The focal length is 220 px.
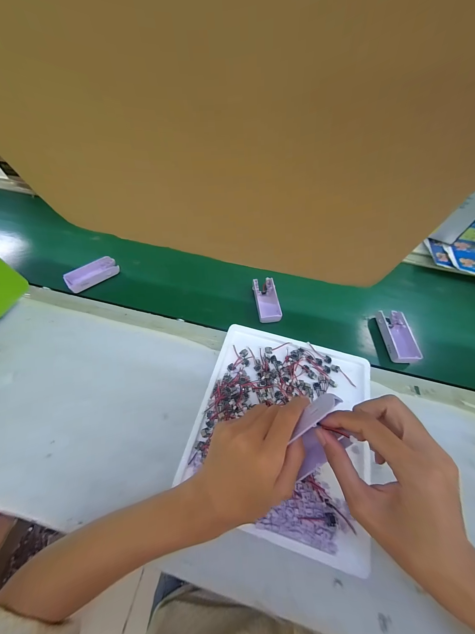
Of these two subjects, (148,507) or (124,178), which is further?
(124,178)

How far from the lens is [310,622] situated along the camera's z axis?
242mm

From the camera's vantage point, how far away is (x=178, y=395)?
38.2cm

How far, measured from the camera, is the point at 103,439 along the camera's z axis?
1.126ft

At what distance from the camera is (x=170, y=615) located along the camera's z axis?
29.1cm

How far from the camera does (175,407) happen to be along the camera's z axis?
0.372 metres

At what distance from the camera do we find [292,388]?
1.171 feet

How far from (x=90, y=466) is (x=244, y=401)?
0.241m

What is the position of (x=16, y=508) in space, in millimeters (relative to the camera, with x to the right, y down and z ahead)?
(-289, 249, 289)

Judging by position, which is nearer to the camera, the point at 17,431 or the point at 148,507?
the point at 148,507

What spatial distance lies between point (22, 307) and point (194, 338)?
1.192 ft

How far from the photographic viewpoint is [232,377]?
1.206ft

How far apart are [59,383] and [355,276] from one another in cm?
63.9

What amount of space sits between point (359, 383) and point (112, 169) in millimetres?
648

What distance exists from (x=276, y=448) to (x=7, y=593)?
27.9 cm

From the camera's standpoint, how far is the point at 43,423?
336mm

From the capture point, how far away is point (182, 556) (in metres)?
0.272

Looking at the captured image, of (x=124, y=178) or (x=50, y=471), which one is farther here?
(x=124, y=178)

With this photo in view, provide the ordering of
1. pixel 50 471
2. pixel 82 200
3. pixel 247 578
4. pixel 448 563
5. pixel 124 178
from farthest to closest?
1. pixel 124 178
2. pixel 82 200
3. pixel 50 471
4. pixel 247 578
5. pixel 448 563

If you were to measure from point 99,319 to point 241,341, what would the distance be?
0.289 meters

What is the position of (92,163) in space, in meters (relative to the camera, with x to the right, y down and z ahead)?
(-0.293, -0.309, 0.447)

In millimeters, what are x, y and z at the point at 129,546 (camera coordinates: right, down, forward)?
(-100, 213, 206)

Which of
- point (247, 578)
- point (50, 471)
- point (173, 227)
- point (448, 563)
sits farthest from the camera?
point (173, 227)
